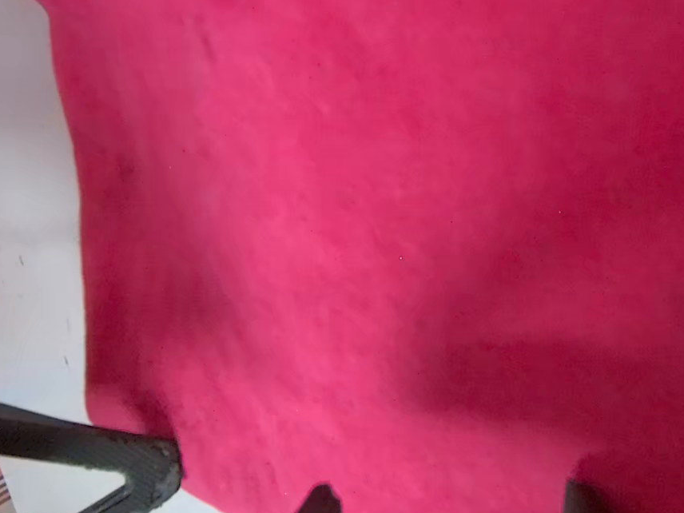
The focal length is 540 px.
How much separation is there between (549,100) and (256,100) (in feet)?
0.191

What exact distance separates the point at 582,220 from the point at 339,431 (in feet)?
0.284

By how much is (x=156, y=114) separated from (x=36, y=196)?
0.205 m

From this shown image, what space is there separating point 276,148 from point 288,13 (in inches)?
0.99

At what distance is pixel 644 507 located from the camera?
0.301ft

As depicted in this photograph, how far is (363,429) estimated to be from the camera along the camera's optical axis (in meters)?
0.137

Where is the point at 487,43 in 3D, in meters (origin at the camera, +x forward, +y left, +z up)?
(0.076, -0.022, 0.030)

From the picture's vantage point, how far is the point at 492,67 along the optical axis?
0.253 feet

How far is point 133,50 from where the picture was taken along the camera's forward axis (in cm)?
13.4

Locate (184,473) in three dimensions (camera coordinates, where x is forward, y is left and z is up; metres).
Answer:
(0.201, 0.049, -0.067)

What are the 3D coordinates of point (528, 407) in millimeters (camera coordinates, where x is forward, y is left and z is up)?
(102, -37, -27)

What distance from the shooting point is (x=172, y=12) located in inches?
4.57

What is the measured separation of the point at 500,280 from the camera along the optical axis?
0.311 ft

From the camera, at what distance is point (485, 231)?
9.2 cm

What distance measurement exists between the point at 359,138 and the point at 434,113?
0.016 m

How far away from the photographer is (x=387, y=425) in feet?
0.428

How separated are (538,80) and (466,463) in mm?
79

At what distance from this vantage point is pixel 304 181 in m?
0.109
